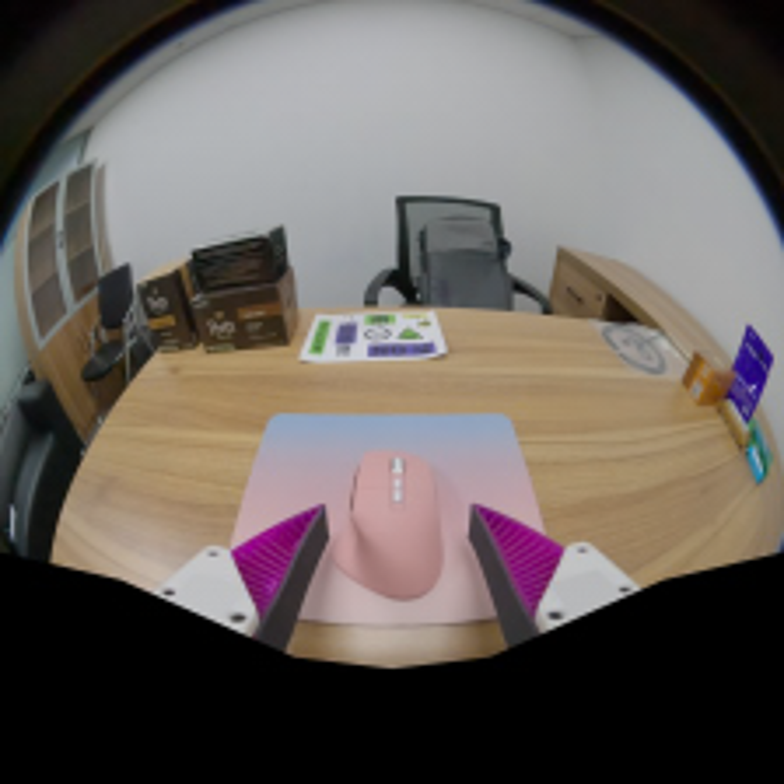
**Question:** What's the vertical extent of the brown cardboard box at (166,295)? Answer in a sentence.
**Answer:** It stands 13.4 centimetres high.

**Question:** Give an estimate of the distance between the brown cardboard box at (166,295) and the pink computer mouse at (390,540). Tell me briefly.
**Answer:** 48.4 centimetres or so.

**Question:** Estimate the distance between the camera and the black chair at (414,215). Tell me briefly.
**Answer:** Around 104.4 centimetres.

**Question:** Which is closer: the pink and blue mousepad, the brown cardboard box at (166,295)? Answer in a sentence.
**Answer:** Pretty sure it's the pink and blue mousepad.

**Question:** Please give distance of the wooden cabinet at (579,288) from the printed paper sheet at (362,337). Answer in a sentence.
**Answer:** It comes to 99.5 centimetres.

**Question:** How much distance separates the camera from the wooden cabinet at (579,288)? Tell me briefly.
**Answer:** 98.5 centimetres or so.

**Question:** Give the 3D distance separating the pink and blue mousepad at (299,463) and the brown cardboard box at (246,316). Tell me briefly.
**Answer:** 24.9 centimetres

